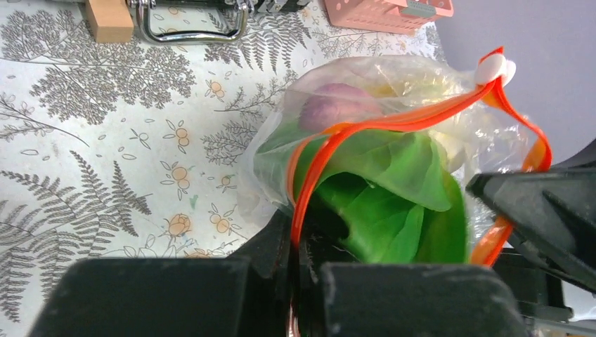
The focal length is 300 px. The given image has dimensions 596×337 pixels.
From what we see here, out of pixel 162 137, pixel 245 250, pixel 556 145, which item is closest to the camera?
pixel 245 250

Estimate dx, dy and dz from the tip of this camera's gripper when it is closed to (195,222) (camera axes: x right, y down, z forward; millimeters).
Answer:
(-88, 26, 113)

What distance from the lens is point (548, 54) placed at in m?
0.524

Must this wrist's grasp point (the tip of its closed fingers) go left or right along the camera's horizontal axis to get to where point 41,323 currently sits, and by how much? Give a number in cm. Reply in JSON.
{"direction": "left", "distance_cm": 2.4}

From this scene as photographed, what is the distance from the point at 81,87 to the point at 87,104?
0.014 m

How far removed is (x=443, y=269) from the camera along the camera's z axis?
3.3cm

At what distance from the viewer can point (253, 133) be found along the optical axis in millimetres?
313

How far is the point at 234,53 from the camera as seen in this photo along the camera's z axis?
316 millimetres

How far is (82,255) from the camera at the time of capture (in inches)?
8.33

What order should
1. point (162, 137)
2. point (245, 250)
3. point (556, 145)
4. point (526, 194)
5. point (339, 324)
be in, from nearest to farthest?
point (339, 324) → point (245, 250) → point (526, 194) → point (162, 137) → point (556, 145)

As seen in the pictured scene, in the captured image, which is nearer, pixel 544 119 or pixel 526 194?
pixel 526 194

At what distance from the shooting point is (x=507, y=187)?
0.524 feet

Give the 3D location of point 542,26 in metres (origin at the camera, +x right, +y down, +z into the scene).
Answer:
(0.423, -0.253, 0.520)

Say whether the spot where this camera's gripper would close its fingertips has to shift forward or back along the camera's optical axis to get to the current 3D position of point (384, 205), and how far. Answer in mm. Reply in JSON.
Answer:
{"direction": "back", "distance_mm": 23}

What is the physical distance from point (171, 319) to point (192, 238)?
24.6 cm

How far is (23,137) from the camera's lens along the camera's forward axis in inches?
8.02

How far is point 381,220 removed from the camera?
12.3cm

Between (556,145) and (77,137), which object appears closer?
(77,137)

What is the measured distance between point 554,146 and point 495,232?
532 mm

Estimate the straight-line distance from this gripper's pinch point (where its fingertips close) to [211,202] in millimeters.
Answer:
147

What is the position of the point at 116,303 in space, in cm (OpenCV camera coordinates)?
(-1.9, 1.4, 3.1)

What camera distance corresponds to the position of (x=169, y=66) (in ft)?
0.894

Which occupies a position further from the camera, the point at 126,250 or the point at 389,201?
the point at 126,250

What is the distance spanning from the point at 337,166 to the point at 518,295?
1.155 feet

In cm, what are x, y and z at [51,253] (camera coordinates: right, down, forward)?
(-16.7, 5.6, 20.2)

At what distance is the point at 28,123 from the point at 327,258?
239mm

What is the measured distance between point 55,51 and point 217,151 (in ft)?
0.463
